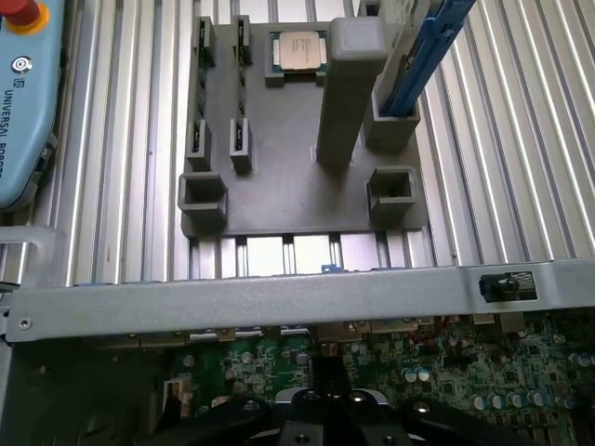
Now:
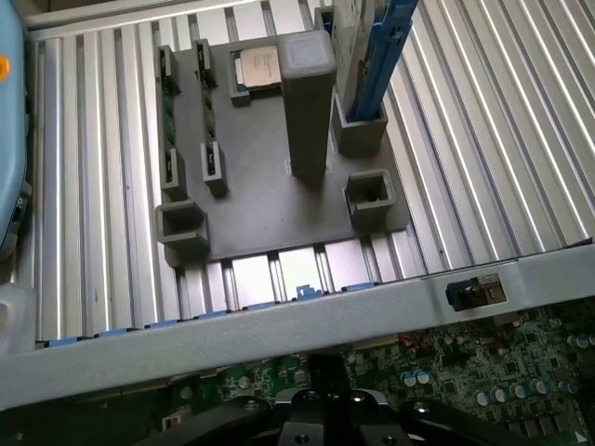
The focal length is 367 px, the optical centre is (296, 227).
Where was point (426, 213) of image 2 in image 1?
[443, 216]
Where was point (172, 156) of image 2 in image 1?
[201, 127]
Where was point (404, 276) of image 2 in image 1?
hidden
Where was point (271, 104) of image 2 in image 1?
[304, 89]
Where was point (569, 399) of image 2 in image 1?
[563, 414]
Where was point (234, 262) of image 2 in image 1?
[249, 240]
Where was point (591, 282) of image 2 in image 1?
out of view
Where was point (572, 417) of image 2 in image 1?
[564, 432]
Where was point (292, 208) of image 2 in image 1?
[312, 194]
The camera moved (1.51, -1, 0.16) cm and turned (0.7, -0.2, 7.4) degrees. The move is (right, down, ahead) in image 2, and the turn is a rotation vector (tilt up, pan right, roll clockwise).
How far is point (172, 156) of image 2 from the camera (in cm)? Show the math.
In image 1: (201, 127)
Lens distortion: small
Corrected for the turn = (201, 127) rotated by (-0.7, 0.2, -7.4) degrees = (191, 145)
Parallax in x = 191 - 172 = 19 px
Pixels from centre = 191 - 296 = -105 px
Depth = (focal length * move right - pixels from centre * move ahead) / parallax = (367 * 1.51 - (-105) * 0.16) / 19 = (554.17 - (-16.8)) / 19 = 570.97 / 19 = 30.1 cm
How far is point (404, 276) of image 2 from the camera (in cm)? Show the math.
In image 1: hidden, so can't triangulate
Estimated depth: about 29.8 cm
